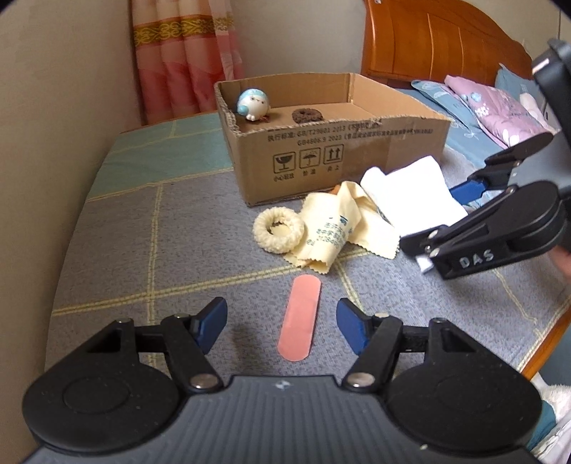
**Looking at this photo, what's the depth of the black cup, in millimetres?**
Not in frame.

**Does the photo show a grey checked blanket?**
Yes.

**How far are point (361, 61) and point (282, 270) from each other, in millimetres?**
1229

**How much is the distance from point (198, 286) to the pink curtain seen at (189, 54), in millimetres?**
697

**What depth would a depth sensor at the camera report for the white cloth, in millimetres?**
213

**If I'm looking through this camera, how far away is the cream scrunchie, in millimetres?**
225

**distance camera point (128, 296)
[millimetres]**
182

